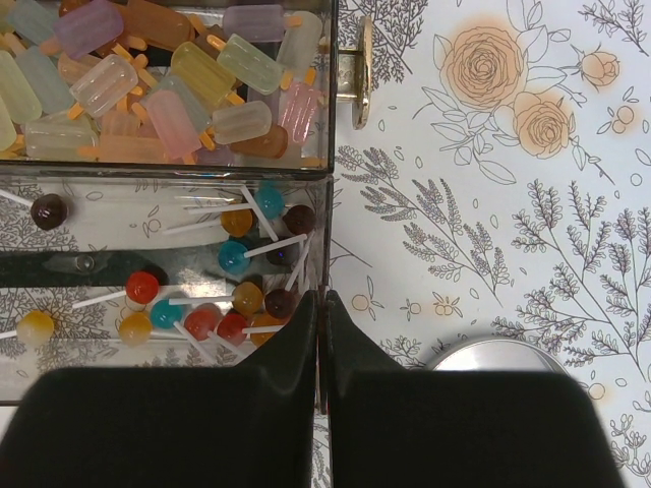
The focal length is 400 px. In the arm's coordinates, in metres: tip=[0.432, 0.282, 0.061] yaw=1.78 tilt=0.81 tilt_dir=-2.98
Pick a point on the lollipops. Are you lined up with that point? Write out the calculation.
Lollipops: at (235, 257)
Going straight down, the gripper lands at: (319, 286)
Error right in the image ≈ -0.038 m
Error up in the image ≈ 0.012 m
Image right, in the arm's axes = (cos(yaw), sin(yaw)) = (cos(1.78), sin(1.78)) = (-0.208, 0.978)
Image up, in the arm's axes = (-sin(yaw), cos(yaw)) = (-0.978, -0.208)
Move = error right × image right + error up × image up = -0.038 × (-0.208, 0.978) + 0.012 × (-0.978, -0.208) = (-0.004, -0.040) m
Target = tip + move = (0.432, 0.282) + (-0.004, -0.040) = (0.428, 0.242) m
Length of the move = √((-0.004)² + (-0.040)²) = 0.040 m
Lined up (within 0.02 m)? 0.040 ≥ 0.02, so no
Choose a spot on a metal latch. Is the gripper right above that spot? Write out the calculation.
Metal latch: at (361, 71)
Going straight down, the gripper lands at: (319, 286)
Error right in the image ≈ 0.018 m
Error up in the image ≈ 0.092 m
Image right, in the arm's axes = (cos(yaw), sin(yaw)) = (cos(1.78), sin(1.78)) = (-0.208, 0.978)
Image up, in the arm's axes = (-sin(yaw), cos(yaw)) = (-0.978, -0.208)
Move = error right × image right + error up × image up = 0.018 × (-0.208, 0.978) + 0.092 × (-0.978, -0.208) = (-0.094, -0.002) m
Target = tip + move = (0.432, 0.282) + (-0.094, -0.002) = (0.338, 0.280) m
Length of the move = √((-0.094)² + (-0.002)²) = 0.094 m
Lined up (within 0.02 m)? 0.094 ≥ 0.02, so no
